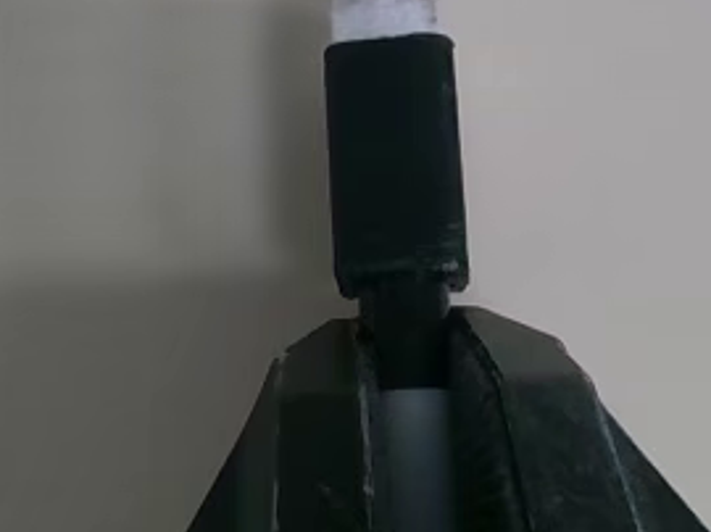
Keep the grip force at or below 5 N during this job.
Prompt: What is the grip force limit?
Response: 5 N

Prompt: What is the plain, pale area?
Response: a flat background surface

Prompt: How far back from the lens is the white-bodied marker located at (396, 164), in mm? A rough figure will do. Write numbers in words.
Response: ninety-five millimetres

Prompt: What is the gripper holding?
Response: a black and white marker-like object

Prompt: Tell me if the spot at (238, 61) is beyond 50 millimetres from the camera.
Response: yes

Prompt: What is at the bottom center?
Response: dark gripper jaws

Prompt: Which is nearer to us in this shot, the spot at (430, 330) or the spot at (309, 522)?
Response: the spot at (309, 522)

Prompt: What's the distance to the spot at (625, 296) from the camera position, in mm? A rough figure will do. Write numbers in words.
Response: one hundred two millimetres

